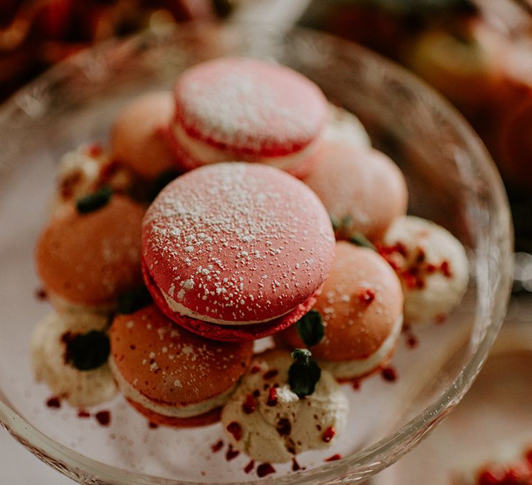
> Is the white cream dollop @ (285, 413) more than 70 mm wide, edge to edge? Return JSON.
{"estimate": false}
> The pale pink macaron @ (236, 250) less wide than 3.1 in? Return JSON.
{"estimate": true}
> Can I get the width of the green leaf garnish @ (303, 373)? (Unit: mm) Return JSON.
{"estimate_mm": 9}
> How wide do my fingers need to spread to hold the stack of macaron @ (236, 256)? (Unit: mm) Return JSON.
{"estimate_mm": 112}
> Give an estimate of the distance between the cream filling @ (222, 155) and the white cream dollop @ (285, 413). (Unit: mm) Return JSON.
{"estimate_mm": 77}
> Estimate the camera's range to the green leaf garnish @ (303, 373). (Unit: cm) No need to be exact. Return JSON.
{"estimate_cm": 24}
